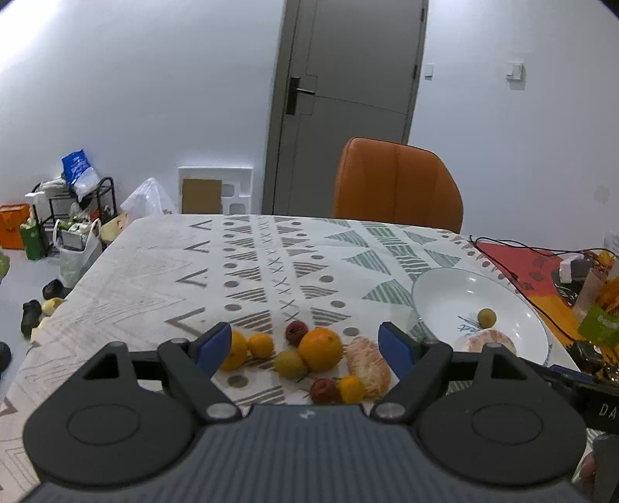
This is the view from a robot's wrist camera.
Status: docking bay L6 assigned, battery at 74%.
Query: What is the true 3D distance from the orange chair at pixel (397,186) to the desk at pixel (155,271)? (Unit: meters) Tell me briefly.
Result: 0.743 m or so.
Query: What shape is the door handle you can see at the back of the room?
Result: It is a straight horizontal lever on an upright rectangular plate.
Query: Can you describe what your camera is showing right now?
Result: My gripper, with blue pads on its fingers, is over a table with a patterned cloth, where small round fruit-like items and a white dish sit, with a chair and a grey door behind.
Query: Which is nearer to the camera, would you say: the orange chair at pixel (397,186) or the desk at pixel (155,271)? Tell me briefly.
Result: That would be the desk.
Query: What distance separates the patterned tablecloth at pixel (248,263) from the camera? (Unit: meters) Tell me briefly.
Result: 0.396 m or so.
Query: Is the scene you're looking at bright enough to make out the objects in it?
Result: Yes, the room is evenly lit and the objects are easy to make out.
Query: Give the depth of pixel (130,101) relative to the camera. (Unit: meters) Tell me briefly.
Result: Estimated at 1.282 m.
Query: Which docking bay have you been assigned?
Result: I have been assigned docking bay L6.
